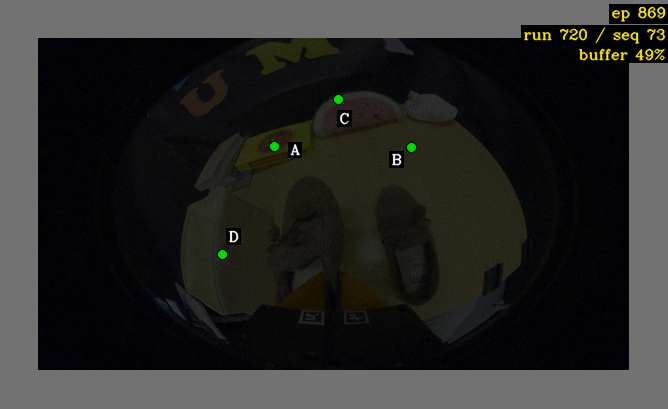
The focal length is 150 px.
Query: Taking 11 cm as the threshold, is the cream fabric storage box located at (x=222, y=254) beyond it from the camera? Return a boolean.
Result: true
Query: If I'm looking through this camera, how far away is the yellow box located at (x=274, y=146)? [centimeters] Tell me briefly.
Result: Looks like 40.4 cm.
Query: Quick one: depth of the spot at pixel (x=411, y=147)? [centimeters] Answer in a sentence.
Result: The camera is 34.8 cm from the spot at pixel (x=411, y=147).
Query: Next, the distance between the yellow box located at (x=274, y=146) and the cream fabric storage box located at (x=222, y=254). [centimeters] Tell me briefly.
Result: Roughly 38.5 cm in a straight line.
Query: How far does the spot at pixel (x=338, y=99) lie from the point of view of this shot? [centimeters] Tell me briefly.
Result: 32.7 cm or so.
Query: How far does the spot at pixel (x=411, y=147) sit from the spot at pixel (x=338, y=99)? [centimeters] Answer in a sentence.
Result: I get 26.8 cm.
